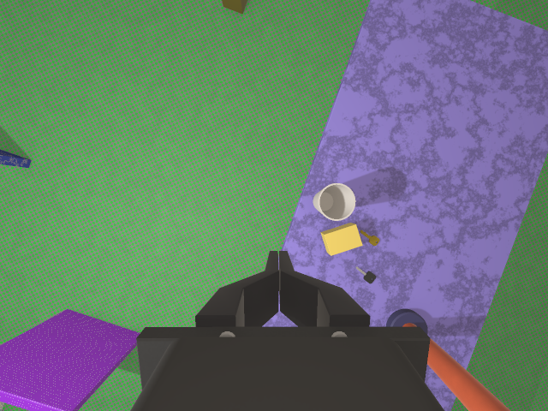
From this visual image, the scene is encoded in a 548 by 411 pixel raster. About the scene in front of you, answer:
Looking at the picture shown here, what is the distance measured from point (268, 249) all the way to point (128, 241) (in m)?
0.844

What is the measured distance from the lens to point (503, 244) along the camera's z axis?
545 millimetres

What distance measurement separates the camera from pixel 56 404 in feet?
2.904

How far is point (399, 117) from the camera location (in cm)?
53.1

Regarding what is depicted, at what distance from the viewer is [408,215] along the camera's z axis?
538 millimetres

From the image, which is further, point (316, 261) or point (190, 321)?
point (190, 321)

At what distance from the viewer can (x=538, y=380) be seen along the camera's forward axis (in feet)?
4.773

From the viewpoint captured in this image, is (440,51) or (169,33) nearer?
(440,51)

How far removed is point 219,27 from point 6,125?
4.534 feet

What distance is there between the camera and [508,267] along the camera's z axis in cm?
143.1

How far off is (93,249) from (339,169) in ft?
5.039

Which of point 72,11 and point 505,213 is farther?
point 72,11

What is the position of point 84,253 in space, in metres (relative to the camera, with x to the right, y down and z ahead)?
(-1.142, 0.291, 1.368)

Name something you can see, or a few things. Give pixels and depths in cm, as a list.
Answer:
- key [371, 238]: 53.3 cm
- cup [335, 201]: 51.8 cm
- block [342, 239]: 49.9 cm

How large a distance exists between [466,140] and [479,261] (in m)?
0.290

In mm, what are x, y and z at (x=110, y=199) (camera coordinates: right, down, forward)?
(-978, -33, 1363)

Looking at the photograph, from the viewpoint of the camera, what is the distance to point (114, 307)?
1.381m

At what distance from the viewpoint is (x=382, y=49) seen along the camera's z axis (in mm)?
526
